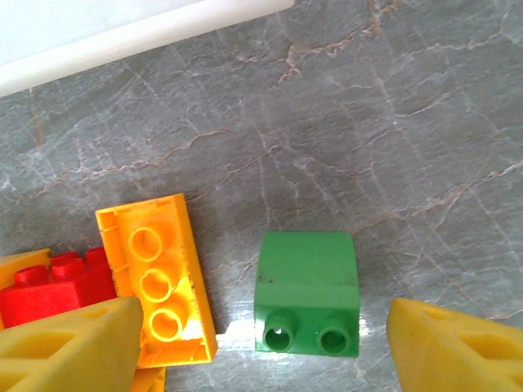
Q1. The red lego at <42, 293> sits toward which compass direction, east or west, if this photo was taken with the camera level and looking north? Answer in JSON.
A1. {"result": "west"}

Q2. In the picture, is moving to the red lego at <42, 293> from the centre a move towards or away from the left edge? Answer in JSON.
A2. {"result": "towards"}

Q3. If someone looked at this image through the back of the sheet, on which side of the green lego at <307, 291> would they see the orange-yellow brick at <148, 238>, right or left? Answer in JSON.
A3. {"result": "right"}

